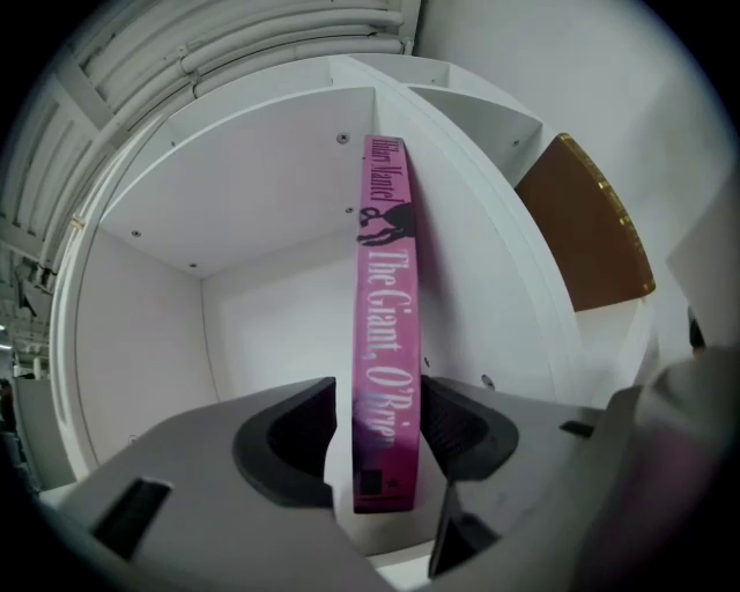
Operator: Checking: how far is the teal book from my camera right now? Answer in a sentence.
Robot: There isn't a teal book in this view.
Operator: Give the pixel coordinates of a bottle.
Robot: This image doesn't seem to have a bottle in it.
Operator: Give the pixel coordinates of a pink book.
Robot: x=386, y=335
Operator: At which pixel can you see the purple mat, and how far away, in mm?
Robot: I can't spot any purple mat.
